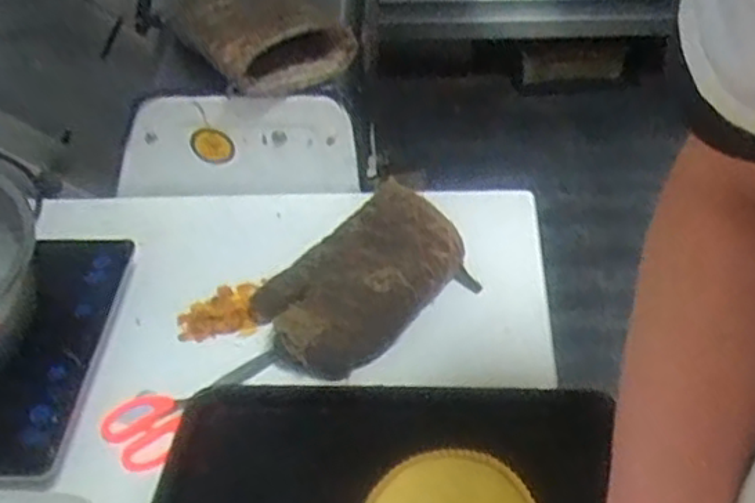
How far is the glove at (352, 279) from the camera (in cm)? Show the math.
Edge pixels: (271, 359), (459, 234)
Actual size ≈ 23.7 cm
Size in pixels = √((459 − 271)² + (359 − 234)²) = 226 px
Focal length ≈ 790 px
Distance from the camera = focal length × actual size / size in pixels = 790 × 23.7 / 226 = 82.8 cm
